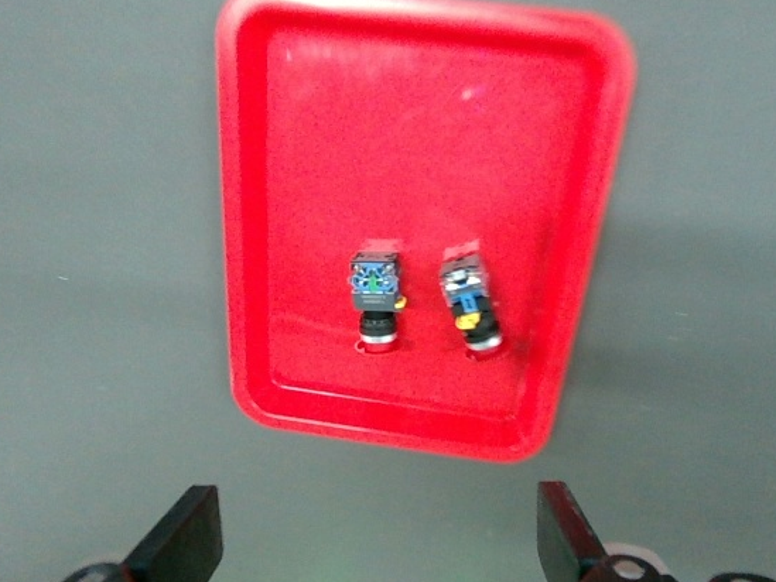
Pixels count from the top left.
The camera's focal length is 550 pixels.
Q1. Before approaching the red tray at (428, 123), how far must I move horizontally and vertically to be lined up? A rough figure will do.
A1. 2 cm right and 18 cm up

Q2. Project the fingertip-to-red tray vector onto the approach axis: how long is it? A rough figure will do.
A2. 24 cm

